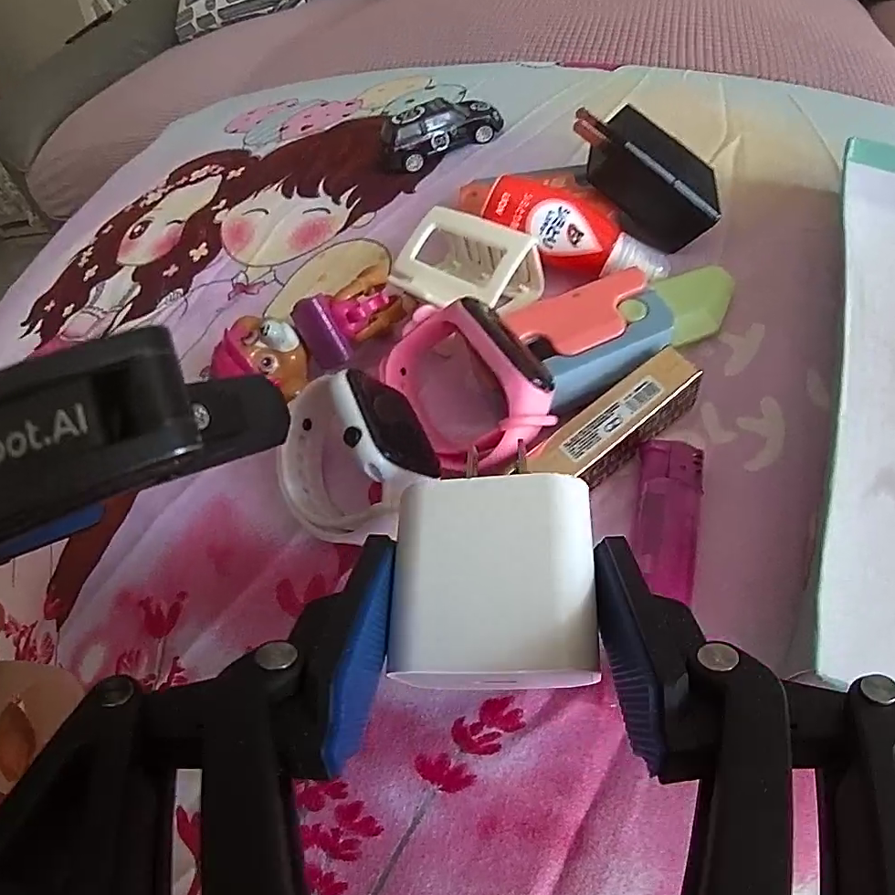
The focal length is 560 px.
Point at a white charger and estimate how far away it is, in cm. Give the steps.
Pixel: (497, 567)
Edges: (393, 584), (594, 579)
Size in the image = √((594 - 393)² + (584 - 579)²) = 201 px
Physical size ≈ 3.9 cm
Distance = focal length · physical size / size in the image = 560 · 3.9 / 201 = 10.9 cm
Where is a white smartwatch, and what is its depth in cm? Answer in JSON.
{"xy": [350, 415], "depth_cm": 15.0}
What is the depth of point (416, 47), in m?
0.467
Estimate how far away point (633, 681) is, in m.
0.081
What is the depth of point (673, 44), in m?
0.376
